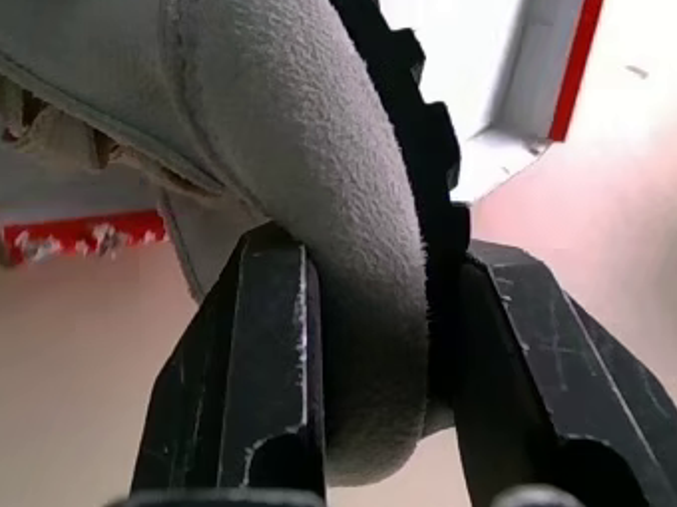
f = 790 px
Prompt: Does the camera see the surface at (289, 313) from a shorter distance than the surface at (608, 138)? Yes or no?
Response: yes

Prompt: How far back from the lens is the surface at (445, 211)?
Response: 9.4 cm

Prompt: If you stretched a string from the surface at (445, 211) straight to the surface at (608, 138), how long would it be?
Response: 30.7 cm

